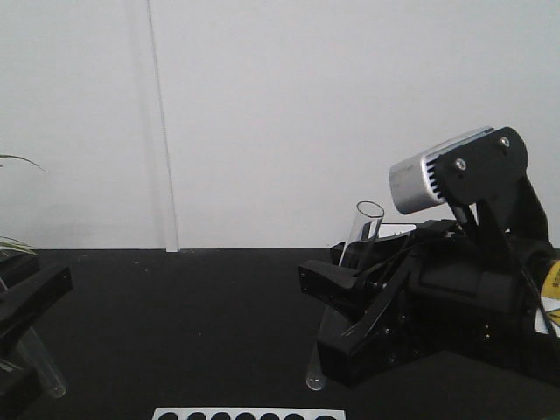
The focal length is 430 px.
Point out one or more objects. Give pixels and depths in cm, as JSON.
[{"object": "green plant leaves", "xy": [7, 244], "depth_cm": 55.8}]
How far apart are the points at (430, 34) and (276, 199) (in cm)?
45.0
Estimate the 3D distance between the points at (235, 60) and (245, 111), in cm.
9.9
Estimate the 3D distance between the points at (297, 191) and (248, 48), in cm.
31.1
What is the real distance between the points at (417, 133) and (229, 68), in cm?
40.5
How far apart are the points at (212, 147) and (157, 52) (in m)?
0.21
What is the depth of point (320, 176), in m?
0.93
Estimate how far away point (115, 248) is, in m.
1.01
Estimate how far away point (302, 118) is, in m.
0.88
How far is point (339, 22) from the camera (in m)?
0.81
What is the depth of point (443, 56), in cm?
83.2
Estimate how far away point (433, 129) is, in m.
0.89
